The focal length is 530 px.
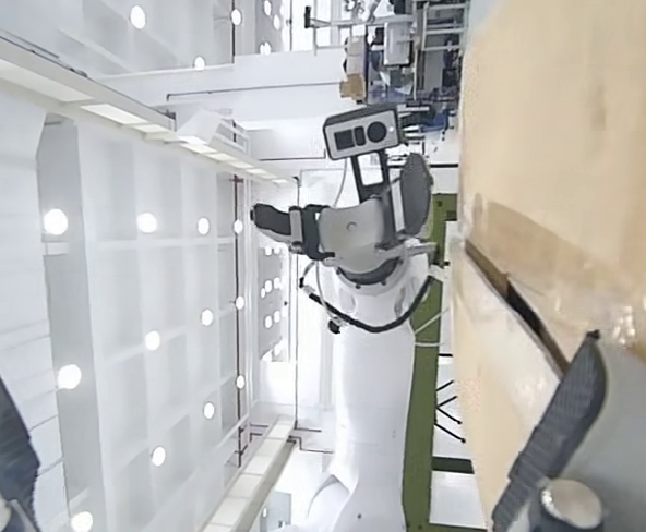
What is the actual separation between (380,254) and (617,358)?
36.0cm

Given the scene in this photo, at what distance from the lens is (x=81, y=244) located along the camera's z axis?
4.72m

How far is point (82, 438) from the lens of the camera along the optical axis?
455.1 centimetres

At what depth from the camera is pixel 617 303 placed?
0.10 m

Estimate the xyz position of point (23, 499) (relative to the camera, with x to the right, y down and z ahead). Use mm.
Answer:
(-53, 40, 83)

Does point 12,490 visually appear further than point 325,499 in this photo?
No

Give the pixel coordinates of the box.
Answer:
[593,117]

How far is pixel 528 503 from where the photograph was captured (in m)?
0.08

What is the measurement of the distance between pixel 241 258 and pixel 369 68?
3006 mm

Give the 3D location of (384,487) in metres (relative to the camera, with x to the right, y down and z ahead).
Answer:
(0.067, 0.248, 0.566)

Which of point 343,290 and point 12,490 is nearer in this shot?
point 12,490

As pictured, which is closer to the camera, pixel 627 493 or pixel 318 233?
pixel 627 493

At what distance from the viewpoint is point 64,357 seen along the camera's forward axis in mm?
4632

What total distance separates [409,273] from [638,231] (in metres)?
0.41

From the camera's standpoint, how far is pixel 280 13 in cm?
674.3

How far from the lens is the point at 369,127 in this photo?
0.47 m

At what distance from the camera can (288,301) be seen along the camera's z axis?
7116 mm

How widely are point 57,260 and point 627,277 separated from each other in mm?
5202
